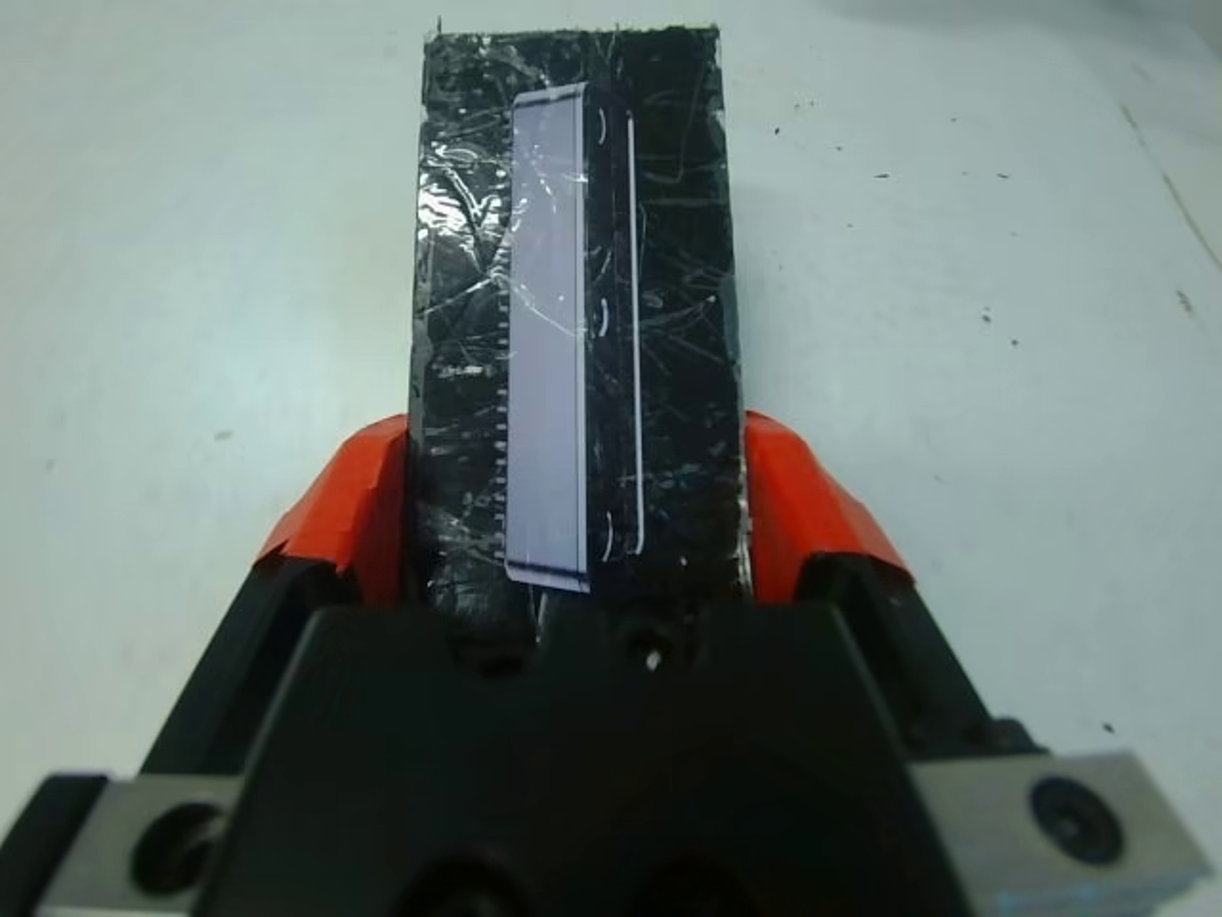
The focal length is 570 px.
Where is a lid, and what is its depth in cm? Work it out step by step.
Pixel: (575, 325)
Edges: (412, 335), (735, 324)
Size in pixels = sqrt((735 - 412)**2 + (335 - 324)**2) = 323 px
Actual size ~ 6.0 cm
Depth = focal length * actual size / size in pixels = 570 * 6.0 / 323 = 10.6 cm
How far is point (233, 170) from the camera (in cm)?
15.5
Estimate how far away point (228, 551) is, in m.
0.12
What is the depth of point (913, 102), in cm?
17.4
